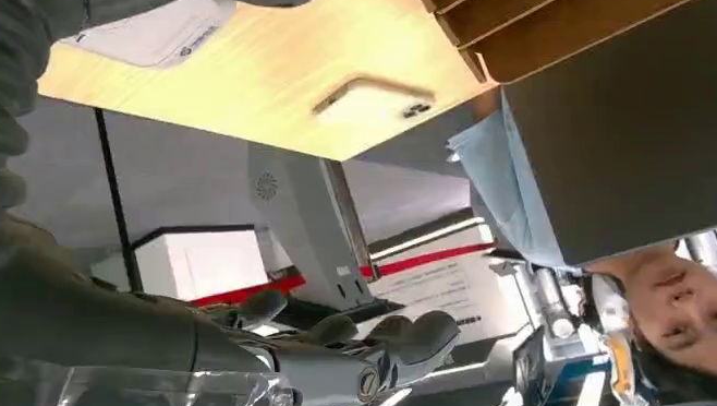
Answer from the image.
Operator: What's the z-distance of point x=634, y=274 from the camera, in inches?
Robot: 31.1 inches
Operator: What's the distance to the white card at x=158, y=31 from the camera position, in inches?
Robot: 11.8 inches
Operator: How much farther off is point x=351, y=93 than point x=645, y=55, in inches?
Robot: 7.8 inches
